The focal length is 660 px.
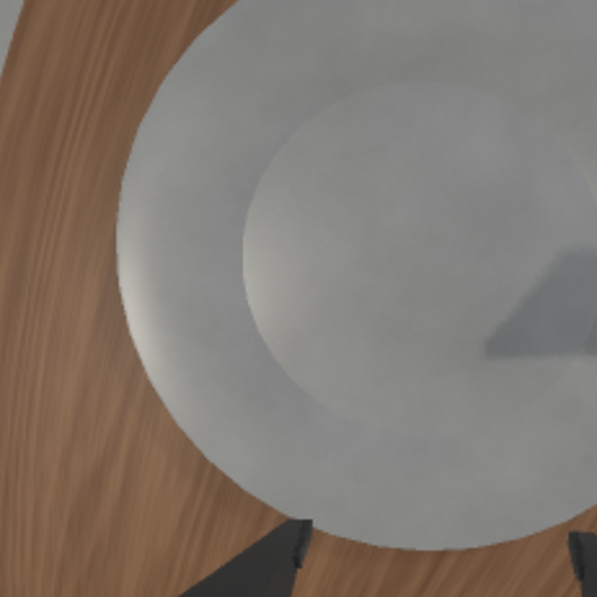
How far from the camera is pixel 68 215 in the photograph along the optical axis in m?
0.294

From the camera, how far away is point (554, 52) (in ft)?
0.706

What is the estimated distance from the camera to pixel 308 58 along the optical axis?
0.240 metres

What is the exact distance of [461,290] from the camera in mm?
254

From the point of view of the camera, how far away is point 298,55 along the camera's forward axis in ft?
0.787

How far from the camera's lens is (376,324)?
0.266 metres

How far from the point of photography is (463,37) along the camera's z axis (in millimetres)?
224

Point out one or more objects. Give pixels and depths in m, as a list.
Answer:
- plate [427,244]: 0.252 m
